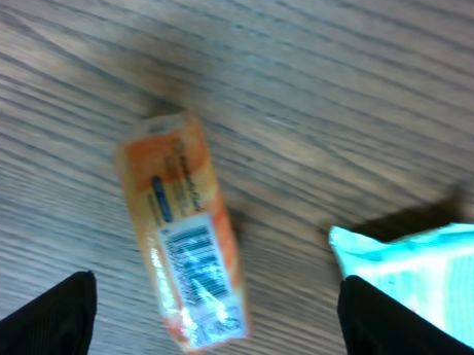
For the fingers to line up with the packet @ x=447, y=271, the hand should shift 9.9 cm right.
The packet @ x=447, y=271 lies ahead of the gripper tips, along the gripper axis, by 4.1 cm.
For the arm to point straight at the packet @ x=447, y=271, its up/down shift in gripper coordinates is 2.9 cm down.
